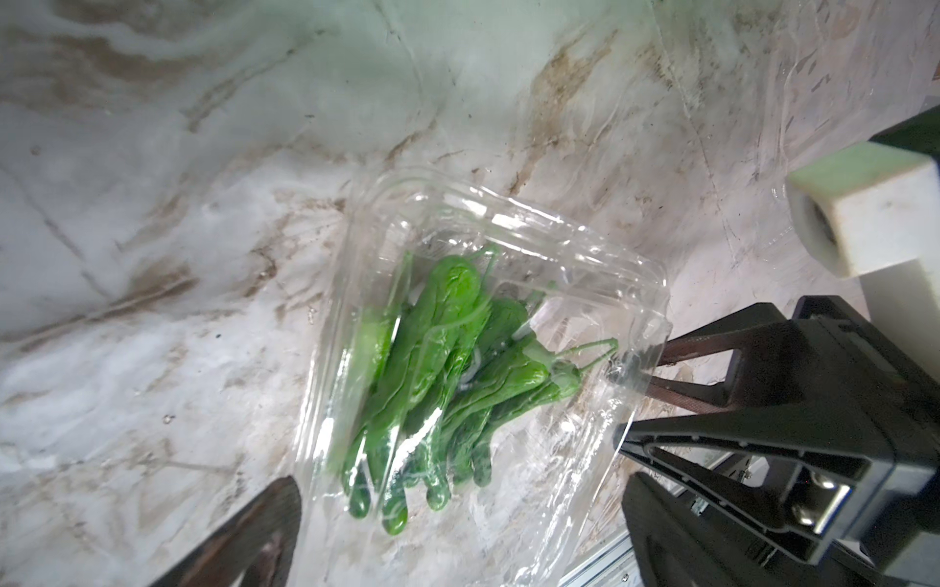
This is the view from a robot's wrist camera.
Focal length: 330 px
> Is the gripper going to be short of the slim green peppers located at (436, 355) even after moving 90 millimeters in the direction it points? Reply YES or NO.
NO.
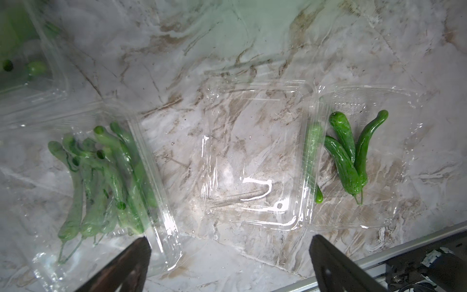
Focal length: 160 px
> Is the gripper going to be short of the full container located at (161, 202) even after moving 200 millimeters in the direction it points? Reply YES or NO.
NO.
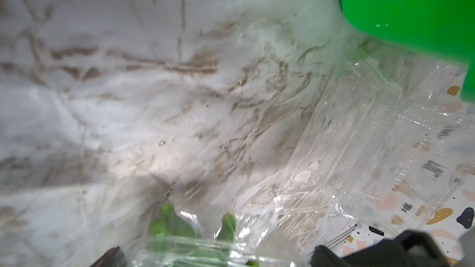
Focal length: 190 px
> Is the gripper going to be short of the basket located at (408, 10) even after moving 30 millimeters in the direction it points? Reply YES or NO.
YES.
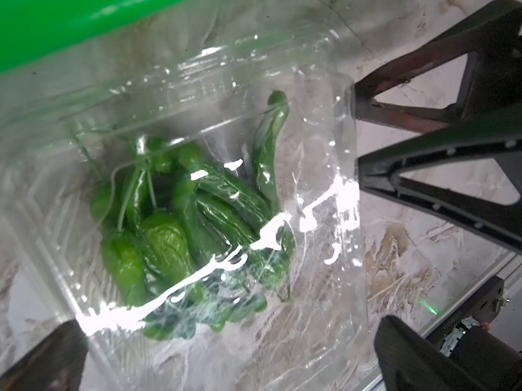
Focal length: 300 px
> Is the gripper going to be short of the peppers located at (163, 239) even after moving 100 millimeters in the direction it points? Reply YES or NO.
NO.
